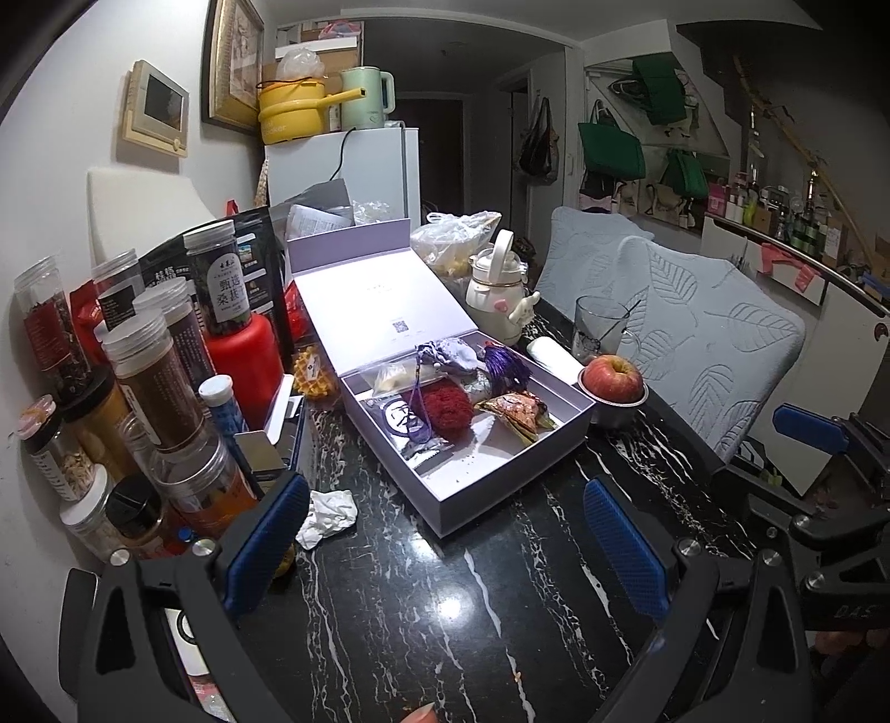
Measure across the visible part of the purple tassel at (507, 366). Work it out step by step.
Physical size ~ 4.8 cm
Edge pixels: (486, 371), (523, 363)
Size in the image = sqrt((523 - 486)**2 + (371 - 363)**2) = 38 px
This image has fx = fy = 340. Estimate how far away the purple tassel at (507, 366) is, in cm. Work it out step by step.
Depth = focal length * physical size / size in the image = 340 * 4.8 / 38 = 42.9 cm
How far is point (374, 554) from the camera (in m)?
0.28
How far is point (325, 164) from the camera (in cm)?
89.4
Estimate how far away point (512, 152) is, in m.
2.67
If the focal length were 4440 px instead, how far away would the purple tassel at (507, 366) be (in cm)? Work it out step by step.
Depth = focal length * physical size / size in the image = 4440 * 4.8 / 38 = 560.8 cm
